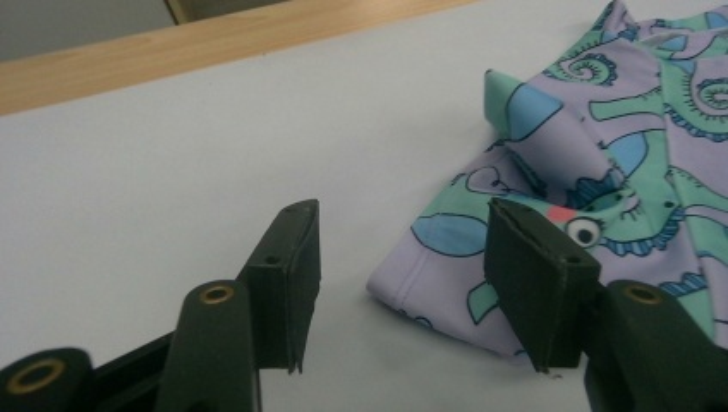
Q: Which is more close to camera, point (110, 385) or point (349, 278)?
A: Point (110, 385).
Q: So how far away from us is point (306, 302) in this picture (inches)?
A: Around 3.4 inches.
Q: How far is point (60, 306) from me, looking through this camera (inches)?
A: Around 5.3 inches.
